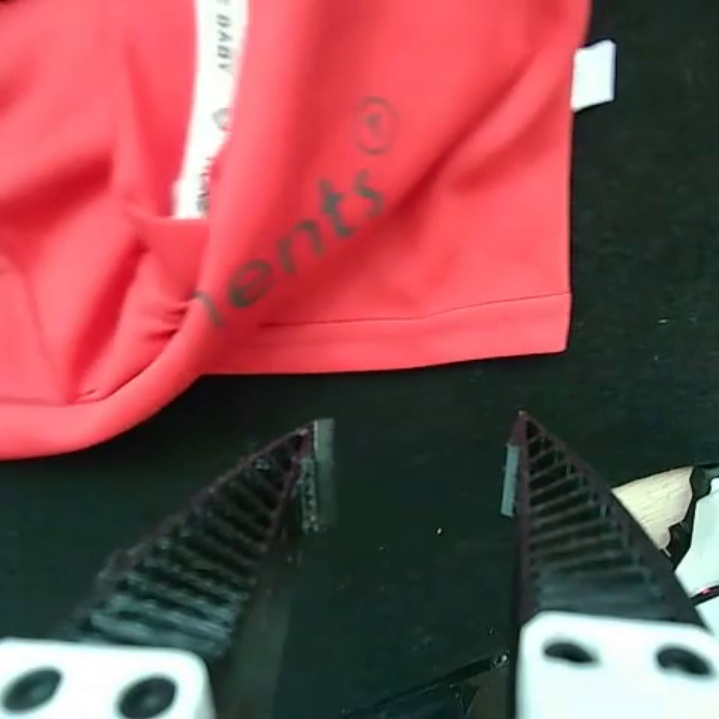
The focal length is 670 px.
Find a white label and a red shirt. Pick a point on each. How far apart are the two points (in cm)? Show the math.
White label: pixel (592, 83), depth ≈ 18.2 cm
Red shirt: pixel (177, 190), depth ≈ 18.0 cm
Gap across the image ≈ 11.4 cm
Depth gap = 18.2 - 18.0 = 0.2 cm
Total distance = √(gap across the image² + depth gap²) = √(11.4² + 0.2²) = 11.4 cm
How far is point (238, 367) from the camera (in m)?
0.20
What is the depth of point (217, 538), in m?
0.10
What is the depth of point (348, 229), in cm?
18.5
